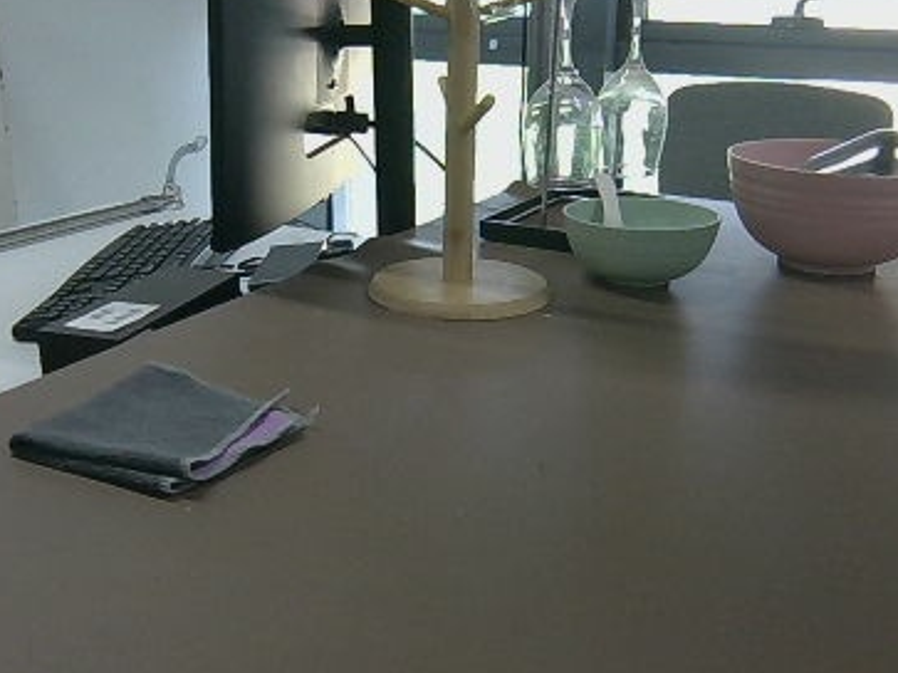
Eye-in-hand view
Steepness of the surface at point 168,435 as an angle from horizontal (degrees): 1
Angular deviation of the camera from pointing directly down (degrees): 72
